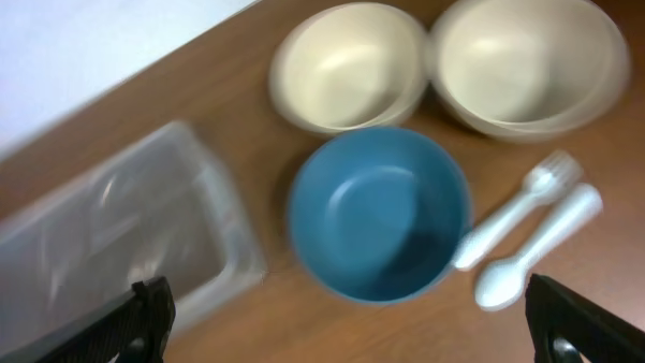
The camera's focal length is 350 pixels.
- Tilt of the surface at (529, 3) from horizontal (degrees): 74 deg
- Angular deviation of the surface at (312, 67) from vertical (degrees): 19 deg
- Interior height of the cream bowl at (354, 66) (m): 0.07 m
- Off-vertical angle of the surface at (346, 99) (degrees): 89 deg
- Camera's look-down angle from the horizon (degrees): 65 deg
